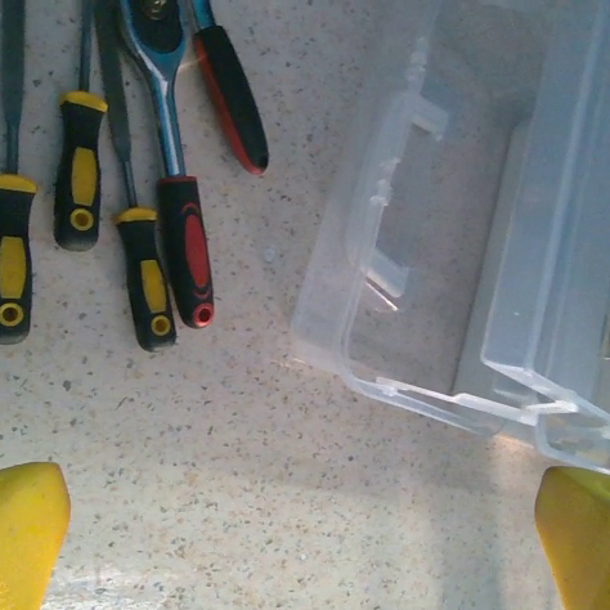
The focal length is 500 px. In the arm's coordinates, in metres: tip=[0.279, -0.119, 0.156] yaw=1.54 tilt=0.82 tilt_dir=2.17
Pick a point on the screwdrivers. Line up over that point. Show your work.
Screwdrivers: at (75, 193)
Spot straight below the gripper: (69, 382)
Gap right in the picture ≈ -0.002 m
Gap up in the picture ≈ 0.075 m
Picture right, in the arm's axes = (cos(yaw), sin(yaw)) = (cos(1.54), sin(1.54)) = (0.031, 1.000)
Picture up, in the arm's axes = (-sin(yaw), cos(yaw)) = (-1.000, 0.031)
Move = gap right × picture right + gap up × picture up = -0.002 × (0.031, 1.000) + 0.075 × (-1.000, 0.031) = (-0.075, 0.000) m
Goal = tip + move = (0.279, -0.119) + (-0.075, 0.000) = (0.204, -0.119) m
Distance to move = √((-0.075)² + 0.000²) = 0.075 m
Lined up before moving (within 0.02 m)? 0.075 ≥ 0.02, so no
